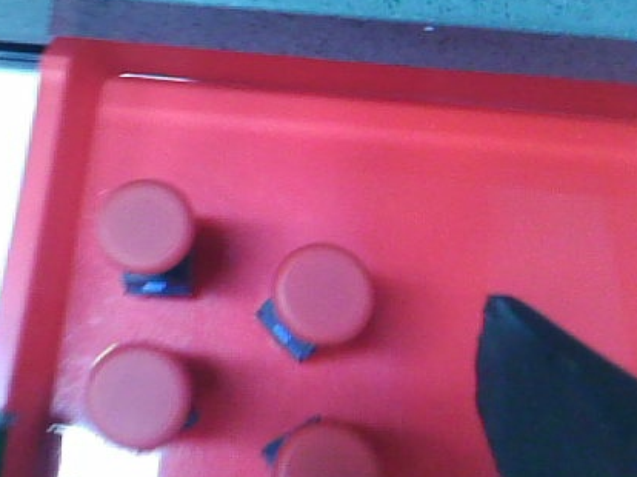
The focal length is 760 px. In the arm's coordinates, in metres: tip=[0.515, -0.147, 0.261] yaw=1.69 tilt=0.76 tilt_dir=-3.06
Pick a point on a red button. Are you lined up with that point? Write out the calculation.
Red button: at (139, 390)
Where the gripper would land, going straight down: (225, 441)
Offset right in the picture ≈ -0.032 m
Offset up in the picture ≈ 0.014 m
Picture right, in the arm's axes = (cos(yaw), sin(yaw)) = (cos(1.69), sin(1.69)) = (-0.119, 0.993)
Picture up, in the arm's axes = (-sin(yaw), cos(yaw)) = (-0.993, -0.119)
Move = offset right × picture right + offset up × picture up = -0.032 × (-0.119, 0.993) + 0.014 × (-0.993, -0.119) = (-0.010, -0.033) m
Target = tip + move = (0.515, -0.147) + (-0.010, -0.033) = (0.505, -0.180) m
Length of the move = √((-0.010)² + (-0.033)²) = 0.034 m
Lined up (within 0.02 m)? 0.034 ≥ 0.02, so no
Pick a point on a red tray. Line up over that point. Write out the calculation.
Red tray: at (559, 194)
Where the gripper would land, going straight down: (225, 441)
Offset right in the picture ≈ 0.162 m
Offset up in the picture ≈ 0.108 m
Picture right, in the arm's axes = (cos(yaw), sin(yaw)) = (cos(1.69), sin(1.69)) = (-0.119, 0.993)
Picture up, in the arm's axes = (-sin(yaw), cos(yaw)) = (-0.993, -0.119)
Move = offset right × picture right + offset up × picture up = 0.162 × (-0.119, 0.993) + 0.108 × (-0.993, -0.119) = (-0.127, 0.148) m
Target = tip + move = (0.515, -0.147) + (-0.127, 0.148) = (0.388, 0.001) m
Length of the move = √((-0.127)² + 0.148²) = 0.195 m
Lined up before moving (within 0.02 m)? 0.195 ≥ 0.02, so no
